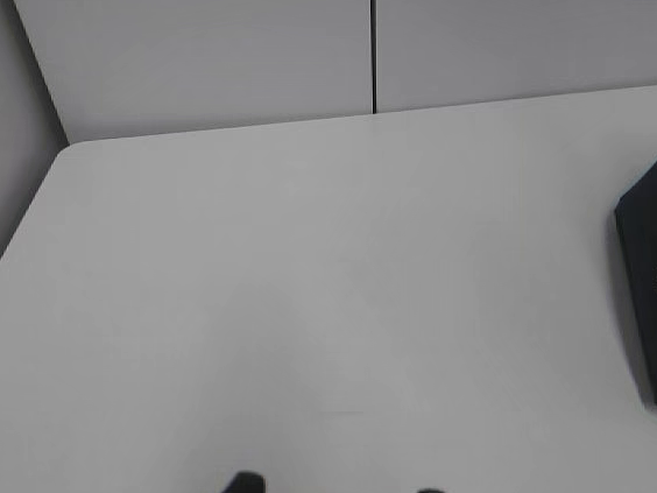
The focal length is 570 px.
Point 397,319 is less than 60 centimetres from camera, true? Answer yes or no. yes
Point 148,42 is less than 39 centimetres from camera, true? Answer yes or no. no
Point 219,421 is less than 90 centimetres from camera, true? Answer yes or no. yes
Point 397,367 is less than 60 centimetres from camera, true? Answer yes or no. yes
Point 419,65 is less than 35 centimetres from camera, true? Answer yes or no. no
Point 41,368 is less than 70 centimetres from camera, true? Answer yes or no. yes
Distance of point 58,227 from the lens? No need to be exact. Don't use digits. fifty-three centimetres
